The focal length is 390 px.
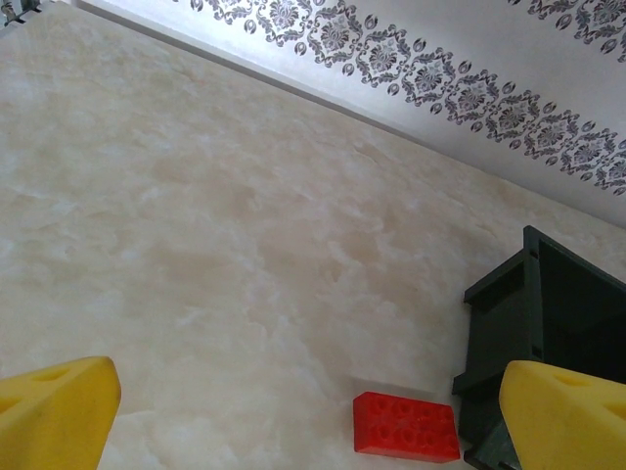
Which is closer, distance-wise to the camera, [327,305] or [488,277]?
[327,305]

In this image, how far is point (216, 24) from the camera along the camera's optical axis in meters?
0.425

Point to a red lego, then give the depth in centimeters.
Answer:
(406, 427), 23.3 centimeters

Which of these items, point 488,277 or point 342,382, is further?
point 488,277

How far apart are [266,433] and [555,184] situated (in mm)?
518

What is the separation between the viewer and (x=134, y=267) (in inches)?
10.01

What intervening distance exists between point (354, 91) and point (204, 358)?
0.362m

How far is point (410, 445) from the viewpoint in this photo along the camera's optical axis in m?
0.228

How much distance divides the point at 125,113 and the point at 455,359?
0.348m

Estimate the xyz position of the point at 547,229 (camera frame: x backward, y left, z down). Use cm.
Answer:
(-47.8, -30.2, -1.1)

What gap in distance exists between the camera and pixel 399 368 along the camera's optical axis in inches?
11.04

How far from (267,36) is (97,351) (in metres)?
0.367

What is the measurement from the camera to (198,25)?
0.428 meters

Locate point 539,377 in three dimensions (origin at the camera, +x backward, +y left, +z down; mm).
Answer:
(-80, -49, 29)

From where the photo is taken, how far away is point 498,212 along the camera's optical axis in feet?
1.511

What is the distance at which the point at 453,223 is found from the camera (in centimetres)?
41.3

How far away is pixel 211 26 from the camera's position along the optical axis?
42.8cm

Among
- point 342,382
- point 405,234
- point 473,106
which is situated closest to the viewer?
point 342,382
